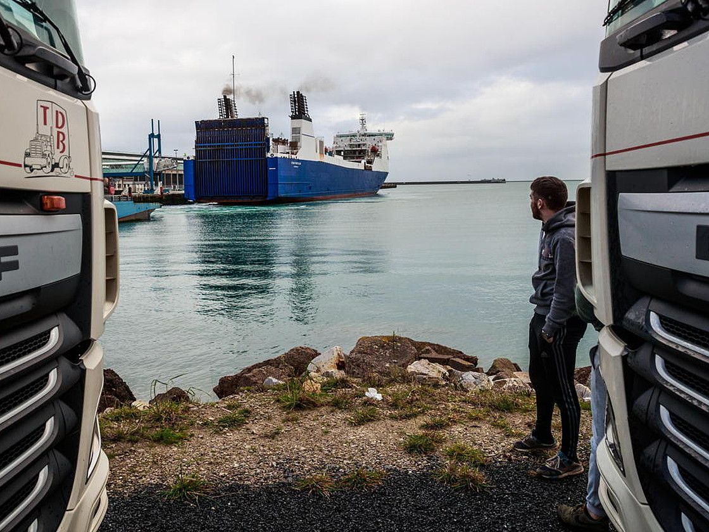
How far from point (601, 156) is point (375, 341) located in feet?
25.0

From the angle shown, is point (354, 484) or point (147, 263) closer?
point (354, 484)

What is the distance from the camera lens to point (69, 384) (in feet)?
7.92

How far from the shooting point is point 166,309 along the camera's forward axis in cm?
1799

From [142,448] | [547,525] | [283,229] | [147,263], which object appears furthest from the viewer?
[283,229]

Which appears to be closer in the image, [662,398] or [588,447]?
[662,398]

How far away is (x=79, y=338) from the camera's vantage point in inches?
99.2

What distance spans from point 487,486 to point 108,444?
119 inches

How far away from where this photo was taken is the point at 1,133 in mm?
1992

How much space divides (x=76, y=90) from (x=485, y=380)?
6693 mm

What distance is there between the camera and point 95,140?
269 centimetres

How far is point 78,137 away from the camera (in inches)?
98.8

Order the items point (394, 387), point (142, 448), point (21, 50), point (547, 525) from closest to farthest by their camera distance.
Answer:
1. point (21, 50)
2. point (547, 525)
3. point (142, 448)
4. point (394, 387)

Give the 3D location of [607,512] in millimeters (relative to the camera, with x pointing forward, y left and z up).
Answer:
(2730, -1117, -1091)

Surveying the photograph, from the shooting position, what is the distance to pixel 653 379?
7.41 feet

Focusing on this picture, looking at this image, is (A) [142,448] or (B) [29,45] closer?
(B) [29,45]

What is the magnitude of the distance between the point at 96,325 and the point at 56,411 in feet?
1.39

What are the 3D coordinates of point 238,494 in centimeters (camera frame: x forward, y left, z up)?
(407, 79, -154)

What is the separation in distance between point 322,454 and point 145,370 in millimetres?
8064

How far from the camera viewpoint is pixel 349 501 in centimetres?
402

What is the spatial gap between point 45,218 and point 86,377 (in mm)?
723

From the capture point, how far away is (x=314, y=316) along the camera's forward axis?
16798 millimetres

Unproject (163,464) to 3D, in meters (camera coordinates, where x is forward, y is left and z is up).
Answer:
(4.57, 1.45, -1.51)
